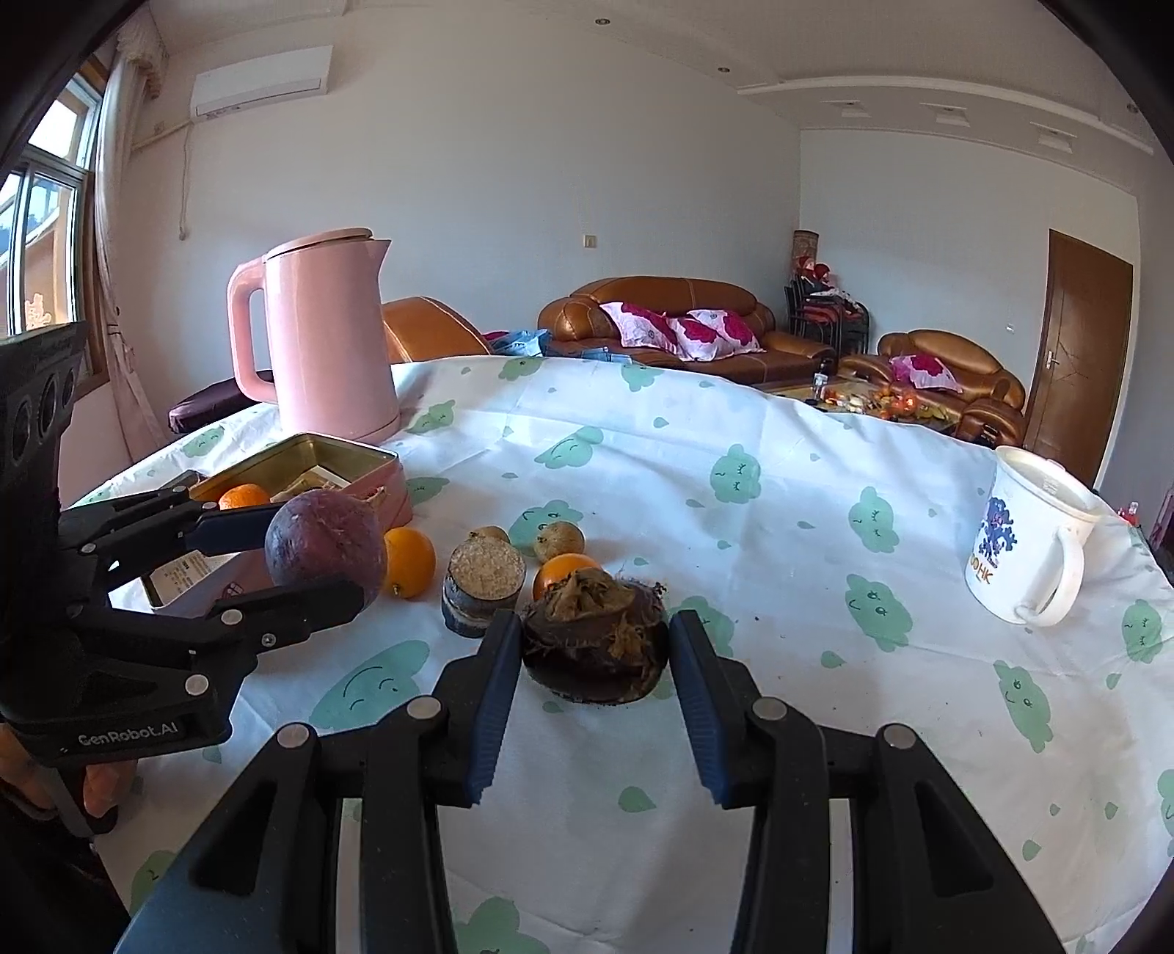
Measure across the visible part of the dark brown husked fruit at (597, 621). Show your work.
Real size: about 3.6 cm
Opposite edges: (591, 703), (601, 569)
Size in pixels = sqrt((601 - 591)^2 + (703 - 569)^2) = 134 px
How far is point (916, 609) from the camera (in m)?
0.22
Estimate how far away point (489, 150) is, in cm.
198.7
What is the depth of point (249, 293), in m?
0.34
